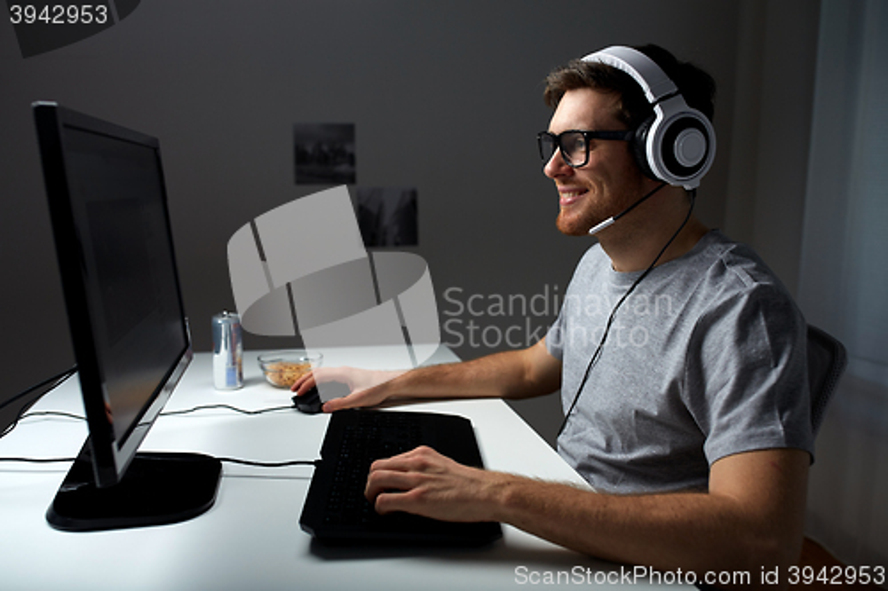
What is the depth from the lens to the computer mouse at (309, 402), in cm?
131.0
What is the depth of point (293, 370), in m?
1.499
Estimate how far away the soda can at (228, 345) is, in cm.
147.2
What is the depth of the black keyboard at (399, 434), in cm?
93.0
